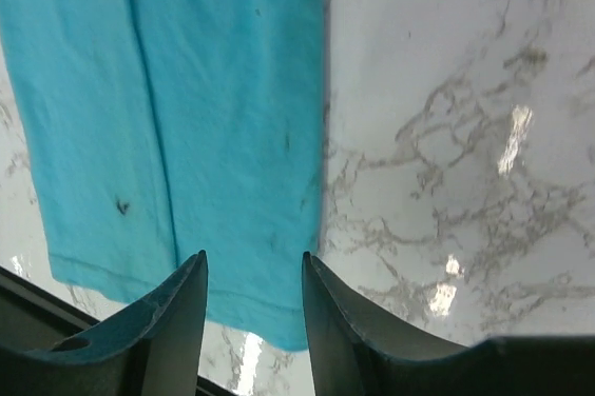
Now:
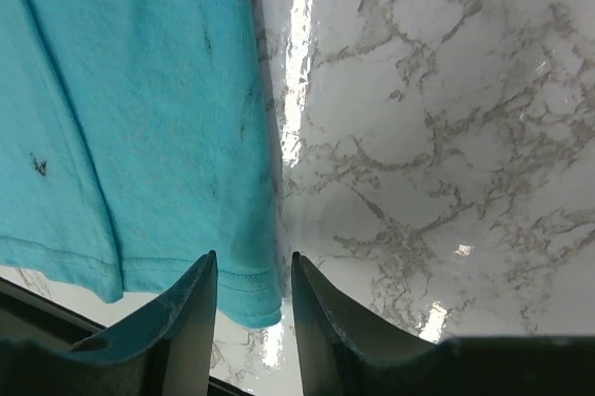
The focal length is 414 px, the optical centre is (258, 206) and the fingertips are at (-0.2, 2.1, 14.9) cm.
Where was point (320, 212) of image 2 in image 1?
[350, 267]
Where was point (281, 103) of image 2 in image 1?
[332, 188]
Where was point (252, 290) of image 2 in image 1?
[293, 321]
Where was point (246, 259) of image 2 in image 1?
[292, 298]
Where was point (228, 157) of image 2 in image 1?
[287, 221]
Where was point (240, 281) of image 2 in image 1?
[284, 314]
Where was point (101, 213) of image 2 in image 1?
[170, 249]
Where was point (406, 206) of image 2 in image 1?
[414, 270]
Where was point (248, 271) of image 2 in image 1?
[292, 306]
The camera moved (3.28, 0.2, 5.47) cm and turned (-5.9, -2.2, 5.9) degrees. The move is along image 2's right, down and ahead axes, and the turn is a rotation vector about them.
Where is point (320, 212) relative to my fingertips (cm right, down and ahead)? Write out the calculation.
In image 1: (350, 267)
Lens distortion: small
With the camera's turn undone = (350, 267) rotated by (5.9, 2.2, -5.9) degrees = (370, 214)
Disparity in x = 370 - 320 = 50 px
Pixels from centre = 370 - 258 = 112 px
Depth = (focal length * move right - pixels from centre * move ahead) / disparity = (414 * 3.28 - 112 * 5.47) / 50 = (1357.92 - 612.64) / 50 = 745.28 / 50 = 14.9 cm
Right of the camera = (x - centre x) * depth / focal length = (320 - 258) * 14.9 / 414 = 2.2 cm
Down from the camera = (y - centre y) * depth / focal length = (212 - 206) * 14.9 / 414 = 0.2 cm
Offset = (right, down, depth) - fingertips = (2.2, 0.2, 14.9) - (-0.2, 2.1, 14.9) = (2.4, -1.9, 0.0) cm
Would the fingertips close on that exact spot? maybe
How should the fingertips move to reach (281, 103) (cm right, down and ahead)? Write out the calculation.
In image 1: (332, 188)
Lens distortion: small
With the camera's turn undone = (332, 188) rotated by (5.9, 2.2, -5.9) degrees = (345, 136)
Disparity in x = 345 - 281 = 64 px
Pixels from centre = 345 - 258 = 87 px
Depth = (focal length * move right - pixels from centre * move ahead) / disparity = (414 * 3.28 - 87 * 5.47) / 64 = (1357.92 - 475.89) / 64 = 882.03 / 64 = 13.8 cm
Right of the camera = (x - centre x) * depth / focal length = (281 - 258) * 13.8 / 414 = 0.8 cm
Down from the camera = (y - centre y) * depth / focal length = (103 - 206) * 13.8 / 414 = -3.4 cm
Offset = (right, down, depth) - fingertips = (0.8, -3.4, 13.8) - (-0.2, 2.1, 14.9) = (1.0, -5.5, -1.1) cm
Would the fingertips close on that exact spot? no
